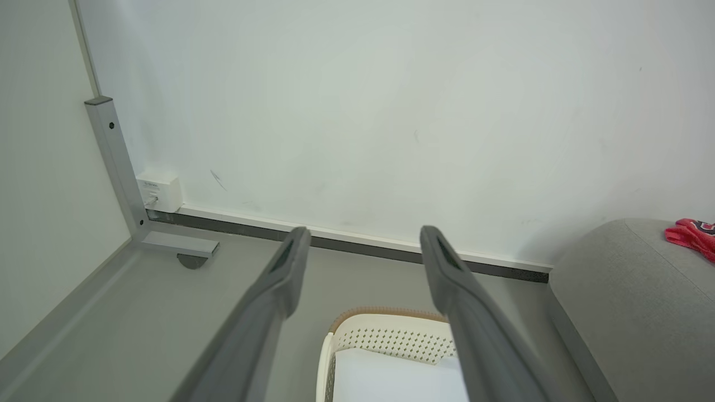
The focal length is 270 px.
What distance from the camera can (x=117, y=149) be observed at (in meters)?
0.503

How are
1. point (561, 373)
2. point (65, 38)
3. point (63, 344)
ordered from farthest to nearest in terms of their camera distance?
point (561, 373) → point (63, 344) → point (65, 38)

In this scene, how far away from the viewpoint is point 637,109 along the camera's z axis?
0.553 meters

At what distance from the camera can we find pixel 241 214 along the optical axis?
2.497 feet

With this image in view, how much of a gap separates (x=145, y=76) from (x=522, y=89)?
800 millimetres

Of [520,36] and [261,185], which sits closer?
[520,36]

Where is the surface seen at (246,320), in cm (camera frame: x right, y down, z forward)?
(-2.8, 2.7, 6.8)

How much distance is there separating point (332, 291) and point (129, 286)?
46.5 centimetres

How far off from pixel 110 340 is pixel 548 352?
37.47 inches

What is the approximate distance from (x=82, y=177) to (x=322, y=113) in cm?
46.0

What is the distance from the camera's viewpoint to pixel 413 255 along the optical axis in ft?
2.655

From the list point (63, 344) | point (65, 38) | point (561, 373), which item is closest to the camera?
point (65, 38)

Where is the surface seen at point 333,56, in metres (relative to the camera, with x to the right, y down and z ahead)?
(-0.048, -0.310, 0.535)

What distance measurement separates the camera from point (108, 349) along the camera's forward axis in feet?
1.598

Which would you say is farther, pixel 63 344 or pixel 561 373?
pixel 561 373

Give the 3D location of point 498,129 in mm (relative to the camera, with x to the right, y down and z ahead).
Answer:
(313, -184, 597)

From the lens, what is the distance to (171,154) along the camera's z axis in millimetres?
671

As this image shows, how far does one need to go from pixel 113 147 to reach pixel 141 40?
0.233 m

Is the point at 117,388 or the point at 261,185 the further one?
the point at 261,185

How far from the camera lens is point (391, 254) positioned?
2.650 feet

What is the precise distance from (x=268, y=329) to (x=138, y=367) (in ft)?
1.985

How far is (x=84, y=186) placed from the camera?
0.467 metres

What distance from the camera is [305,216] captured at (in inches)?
29.64
